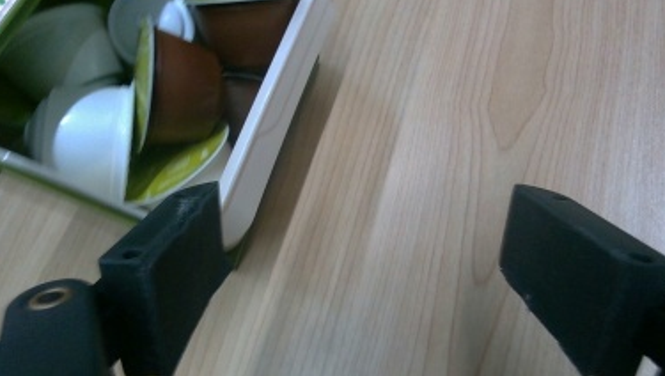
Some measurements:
The distance from the camera to the spot at pixel (359, 107) comes out to 21 centimetres.
The distance from the camera to the spot at pixel (148, 158) comes out to 16 centimetres.
The distance from the camera to the spot at pixel (165, 359) comes out to 7 centimetres.
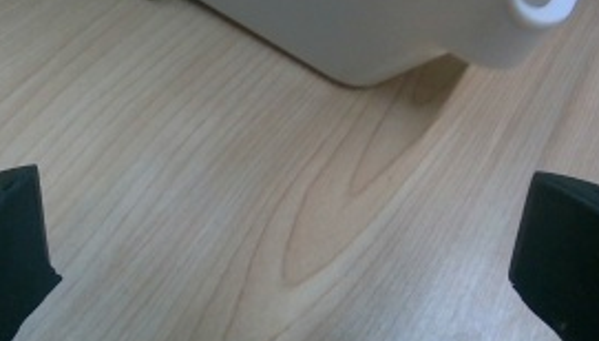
The distance from the camera to the spot at pixel (489, 25) comes out to 14 centimetres.
The distance from the camera to the spot at pixel (507, 14) comes out to 13 centimetres.
The distance from the camera to the spot at pixel (589, 315) comes out to 8 centimetres.
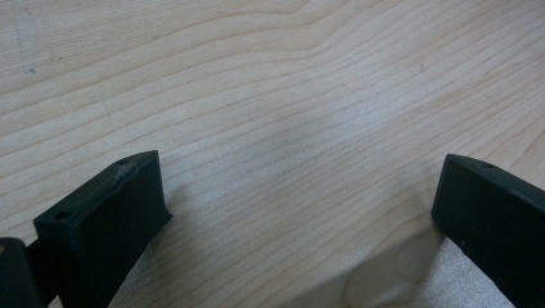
The distance from the camera to the spot at pixel (34, 188) comes out to 10 centimetres.
The distance from the camera to the spot at pixel (504, 190) comes out to 6 centimetres.
The distance from the camera to the spot at pixel (370, 222) comes out to 10 centimetres.
